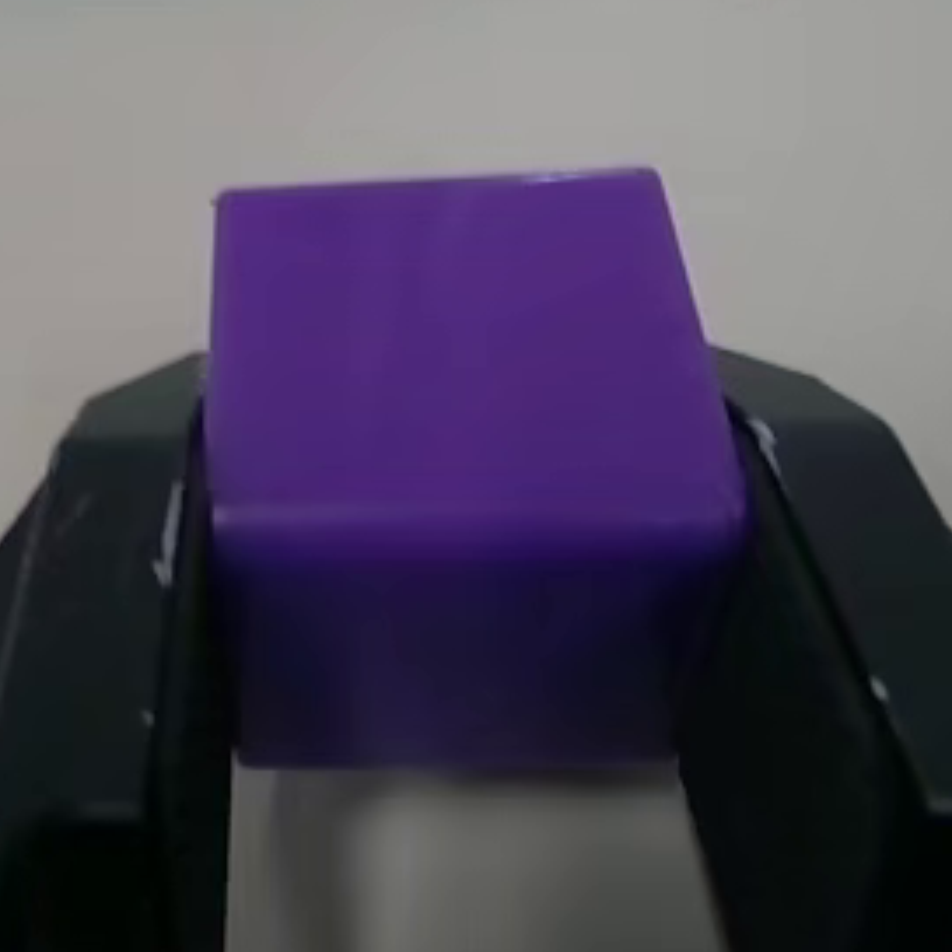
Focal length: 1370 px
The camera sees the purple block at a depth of 2.9 inches.
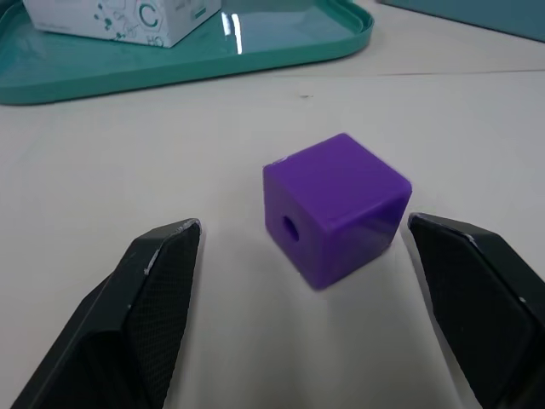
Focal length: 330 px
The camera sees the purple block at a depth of 3.3 inches.
